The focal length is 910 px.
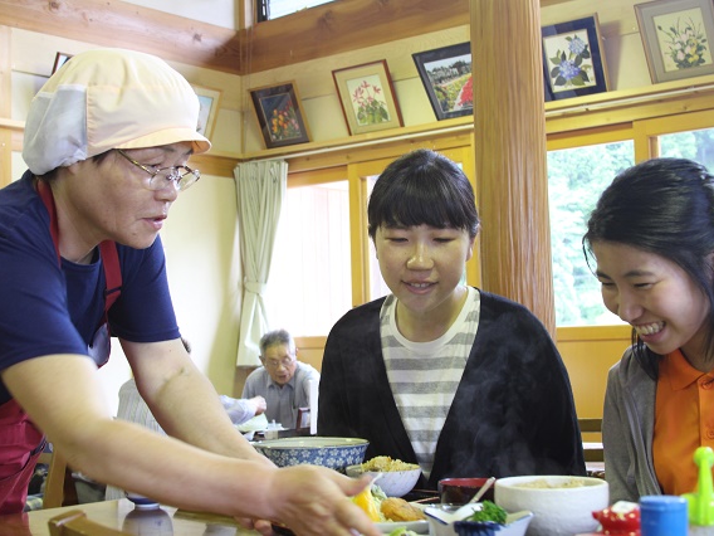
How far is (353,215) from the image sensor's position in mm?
7152

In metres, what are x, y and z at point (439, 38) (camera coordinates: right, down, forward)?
(0.59, -1.66, 6.58)

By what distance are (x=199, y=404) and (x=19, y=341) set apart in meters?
0.53

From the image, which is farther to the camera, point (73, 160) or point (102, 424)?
point (73, 160)

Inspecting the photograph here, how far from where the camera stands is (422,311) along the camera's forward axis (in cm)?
204

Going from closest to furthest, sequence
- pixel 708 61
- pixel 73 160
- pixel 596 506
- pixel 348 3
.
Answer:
pixel 596 506 < pixel 73 160 < pixel 708 61 < pixel 348 3

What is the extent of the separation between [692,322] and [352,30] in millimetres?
5853

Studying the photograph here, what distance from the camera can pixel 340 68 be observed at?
711 cm

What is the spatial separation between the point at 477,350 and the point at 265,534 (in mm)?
791

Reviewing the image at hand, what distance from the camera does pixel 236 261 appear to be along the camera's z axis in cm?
789

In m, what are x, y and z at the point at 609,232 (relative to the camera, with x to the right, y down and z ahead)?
(0.45, -0.06, 1.63)

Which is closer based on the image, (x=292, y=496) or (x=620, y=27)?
(x=292, y=496)

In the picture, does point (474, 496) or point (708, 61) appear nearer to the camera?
point (474, 496)

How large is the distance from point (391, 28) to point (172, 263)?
2537mm

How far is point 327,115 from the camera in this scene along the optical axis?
737 centimetres

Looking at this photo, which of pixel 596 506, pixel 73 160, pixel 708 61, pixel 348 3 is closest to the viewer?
pixel 596 506

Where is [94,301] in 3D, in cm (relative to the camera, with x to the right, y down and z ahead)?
(-51, 6, 176)

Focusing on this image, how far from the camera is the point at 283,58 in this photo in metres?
7.55

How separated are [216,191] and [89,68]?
6253 mm

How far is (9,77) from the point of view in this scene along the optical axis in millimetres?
6394

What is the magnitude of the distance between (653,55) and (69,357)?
5.10m

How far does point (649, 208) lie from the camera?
1587 mm

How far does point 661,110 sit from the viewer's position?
5.66m
